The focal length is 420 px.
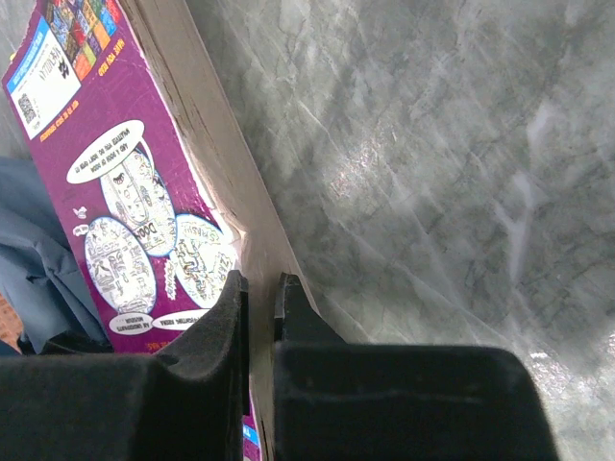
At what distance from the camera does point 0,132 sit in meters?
0.389

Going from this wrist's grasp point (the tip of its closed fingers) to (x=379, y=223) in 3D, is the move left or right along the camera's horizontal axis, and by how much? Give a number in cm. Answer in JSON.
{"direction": "right", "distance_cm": 3.3}

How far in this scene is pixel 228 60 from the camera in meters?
0.138

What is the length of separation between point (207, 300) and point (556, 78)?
0.127m

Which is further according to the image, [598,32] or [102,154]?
[102,154]

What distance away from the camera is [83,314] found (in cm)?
25.3

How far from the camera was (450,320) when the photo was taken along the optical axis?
0.120m

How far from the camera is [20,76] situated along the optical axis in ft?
0.584

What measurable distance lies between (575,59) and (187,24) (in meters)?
0.116

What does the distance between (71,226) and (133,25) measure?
0.105 meters

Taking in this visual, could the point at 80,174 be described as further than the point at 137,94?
Yes

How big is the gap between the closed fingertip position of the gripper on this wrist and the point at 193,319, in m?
0.042

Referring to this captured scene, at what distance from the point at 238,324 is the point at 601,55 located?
8.6cm

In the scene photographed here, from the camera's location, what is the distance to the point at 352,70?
0.109m

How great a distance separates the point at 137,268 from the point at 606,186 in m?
0.160

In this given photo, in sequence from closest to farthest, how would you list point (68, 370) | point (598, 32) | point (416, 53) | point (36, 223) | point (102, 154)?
1. point (68, 370)
2. point (598, 32)
3. point (416, 53)
4. point (102, 154)
5. point (36, 223)

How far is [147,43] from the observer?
5.14 inches

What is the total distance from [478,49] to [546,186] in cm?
3.2

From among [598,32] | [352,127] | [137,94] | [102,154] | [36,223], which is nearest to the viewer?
[598,32]

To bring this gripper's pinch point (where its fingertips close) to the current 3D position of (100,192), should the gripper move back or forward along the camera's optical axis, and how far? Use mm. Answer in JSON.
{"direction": "forward", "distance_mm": 21}

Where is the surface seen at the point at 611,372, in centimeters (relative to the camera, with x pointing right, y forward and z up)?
(6.9, 9.6, -3.2)

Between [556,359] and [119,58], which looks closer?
[556,359]

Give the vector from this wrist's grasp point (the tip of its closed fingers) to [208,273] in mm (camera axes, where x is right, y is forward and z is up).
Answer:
(-25, 2, 2)

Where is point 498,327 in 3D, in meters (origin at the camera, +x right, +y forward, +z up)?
(0.050, 0.111, -0.025)

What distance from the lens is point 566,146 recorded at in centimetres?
8.4

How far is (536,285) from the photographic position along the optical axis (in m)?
0.099

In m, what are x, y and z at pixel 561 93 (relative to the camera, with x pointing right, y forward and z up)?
(0.048, 0.081, 0.026)
